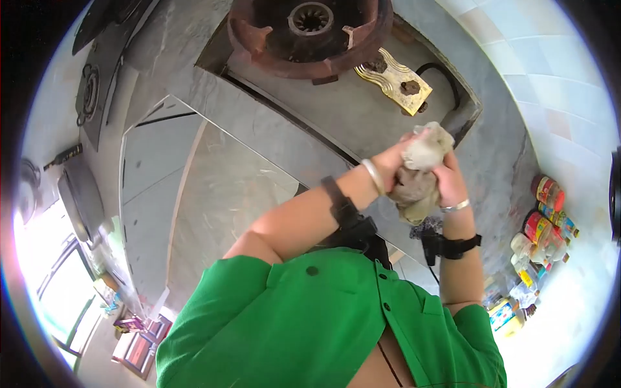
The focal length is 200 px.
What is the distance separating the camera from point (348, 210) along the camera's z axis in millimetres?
292

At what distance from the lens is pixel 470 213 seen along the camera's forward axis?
0.269 metres

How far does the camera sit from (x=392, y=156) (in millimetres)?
287

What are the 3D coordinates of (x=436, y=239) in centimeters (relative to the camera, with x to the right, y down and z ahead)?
(20.3, 7.7, 30.7)

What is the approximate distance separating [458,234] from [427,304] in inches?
5.82

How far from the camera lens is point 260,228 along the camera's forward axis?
0.283m

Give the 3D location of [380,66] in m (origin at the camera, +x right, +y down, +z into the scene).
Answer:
(0.133, -0.303, 0.378)

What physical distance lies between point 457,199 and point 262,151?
41.0 cm

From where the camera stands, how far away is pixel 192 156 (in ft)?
4.119

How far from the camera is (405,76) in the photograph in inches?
15.20

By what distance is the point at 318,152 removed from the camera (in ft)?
1.425

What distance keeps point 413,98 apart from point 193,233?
191.8cm

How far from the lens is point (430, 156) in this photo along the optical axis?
0.250 metres

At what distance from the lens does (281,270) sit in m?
0.196

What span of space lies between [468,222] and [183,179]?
5.528 ft

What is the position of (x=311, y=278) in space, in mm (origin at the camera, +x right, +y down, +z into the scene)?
(-12, 86, 195)

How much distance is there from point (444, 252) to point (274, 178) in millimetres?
1180
